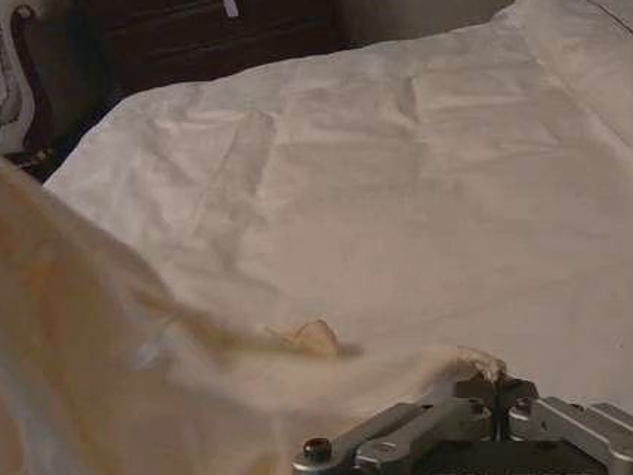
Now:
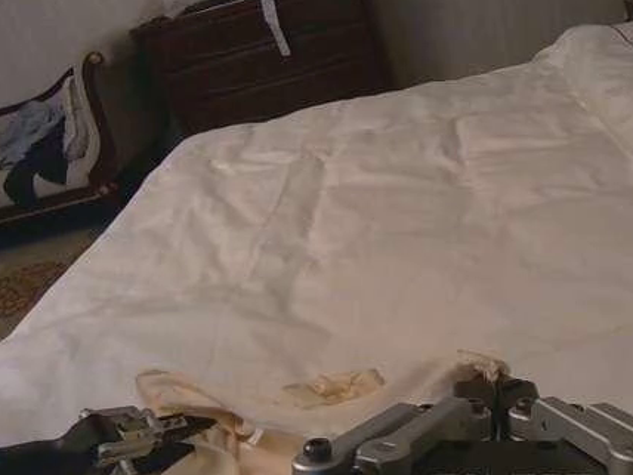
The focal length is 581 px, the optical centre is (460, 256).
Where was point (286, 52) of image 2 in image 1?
[233, 12]
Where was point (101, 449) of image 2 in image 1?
moved
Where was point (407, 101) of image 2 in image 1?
[362, 59]
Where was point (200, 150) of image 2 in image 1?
[142, 108]
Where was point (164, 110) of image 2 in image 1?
[106, 72]
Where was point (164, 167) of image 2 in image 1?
[102, 126]
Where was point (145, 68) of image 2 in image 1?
[82, 26]
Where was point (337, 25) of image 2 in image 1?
out of view
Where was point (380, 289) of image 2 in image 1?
[331, 244]
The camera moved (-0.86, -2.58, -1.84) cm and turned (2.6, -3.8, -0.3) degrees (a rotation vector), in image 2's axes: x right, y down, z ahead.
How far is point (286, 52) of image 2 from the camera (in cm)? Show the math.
Match in image 1: (233, 12)
Lens distortion: small
Without the rotation = (233, 12) rotated by (-2.6, 3.8, 0.3) degrees = (281, 47)
Shift in x = 281 − 286 = -5 px, too small to triangulate
Depth ≈ 291.1 cm
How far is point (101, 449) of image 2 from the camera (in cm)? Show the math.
Match in image 1: it moved, so can't triangulate
Depth ≈ 41.6 cm
